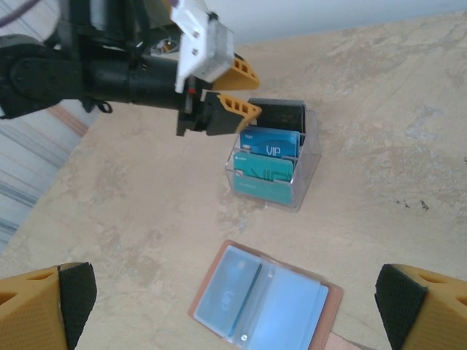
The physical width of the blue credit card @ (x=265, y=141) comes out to 3.7 cm.
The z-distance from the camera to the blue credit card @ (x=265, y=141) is 38.7 cm.
